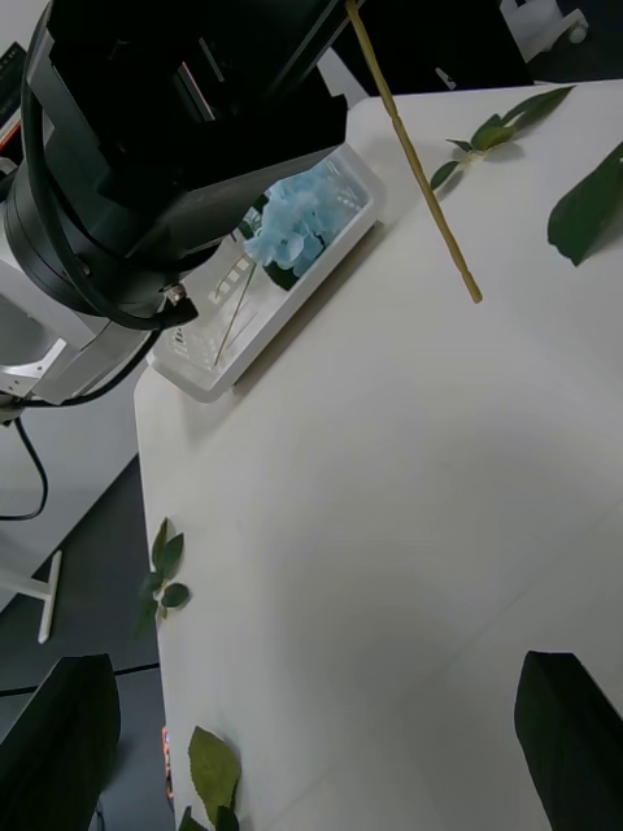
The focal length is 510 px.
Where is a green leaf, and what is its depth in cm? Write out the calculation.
Location: (214, 771)
Edges: (195, 729), (230, 804)
Span in the image = sqrt((230 - 195)^2 + (804 - 729)^2) = 83 px
Real span ≈ 6.4 cm
Depth = focal length * real span / span in the image = 510 * 6.4 / 83 = 39.3 cm
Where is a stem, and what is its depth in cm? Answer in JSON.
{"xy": [351, 7], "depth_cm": 14.6}
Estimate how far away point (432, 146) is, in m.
0.657
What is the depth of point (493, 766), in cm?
27.3
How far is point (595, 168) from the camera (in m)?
0.434
